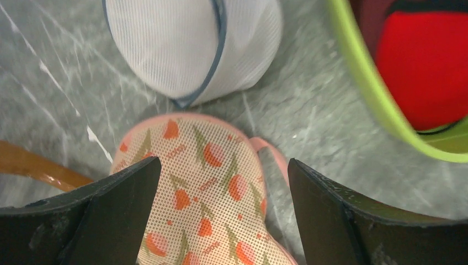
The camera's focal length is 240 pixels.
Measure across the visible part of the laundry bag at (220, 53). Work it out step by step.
Real size ≈ 19.3 cm
Edges: (121, 53), (275, 53)
Size in pixels = 275 − 121 = 154 px
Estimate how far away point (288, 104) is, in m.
0.309
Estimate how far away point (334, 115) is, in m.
0.305
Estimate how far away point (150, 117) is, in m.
0.318
